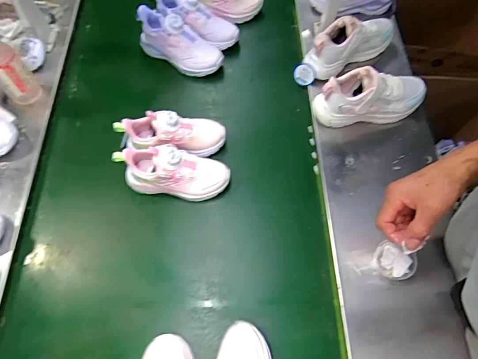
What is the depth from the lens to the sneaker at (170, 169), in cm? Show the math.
Edges: (112, 160), (230, 179)
True size across the line of sight: about 22.4 cm
Apparent size = sqrt((230 - 112)^2 + (179 - 160)^2) = 120 px
Focal length: about 340 px
Distance = focal length * true size / apparent size = 340 * 22.4 / 120 = 63.5 cm
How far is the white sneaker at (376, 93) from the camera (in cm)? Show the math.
Edges: (312, 101), (426, 92)
True size across the line of sight: about 22.4 cm
Apparent size = sqrt((426 - 312)^2 + (101 - 92)^2) = 114 px
Distance = focal length * true size / apparent size = 340 * 22.4 / 114 = 66.8 cm
